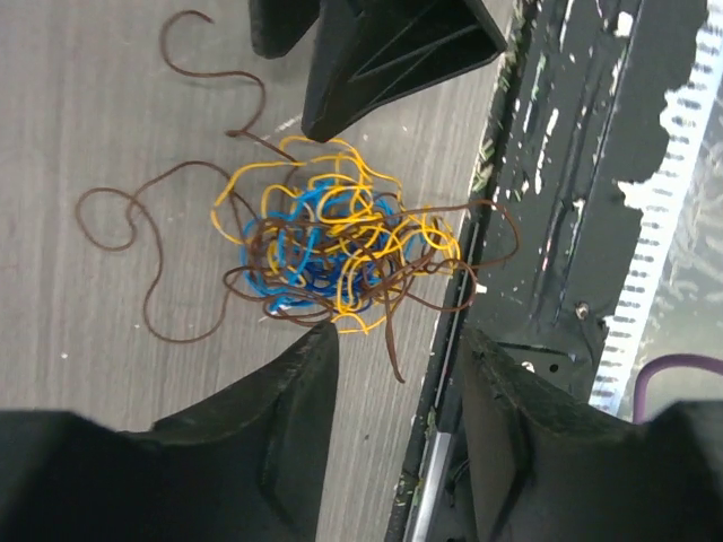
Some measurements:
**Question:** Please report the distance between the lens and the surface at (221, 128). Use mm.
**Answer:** Somewhere near 277 millimeters.

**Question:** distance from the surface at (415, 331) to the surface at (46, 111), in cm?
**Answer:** About 23.8 centimeters apart.

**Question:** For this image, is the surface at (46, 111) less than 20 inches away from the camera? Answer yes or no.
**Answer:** Yes

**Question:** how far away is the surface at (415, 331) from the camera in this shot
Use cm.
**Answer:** Looks like 31.3 centimeters.

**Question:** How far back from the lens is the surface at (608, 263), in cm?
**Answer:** Estimated at 30.5 centimeters.

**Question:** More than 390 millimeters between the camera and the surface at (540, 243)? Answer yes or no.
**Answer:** No

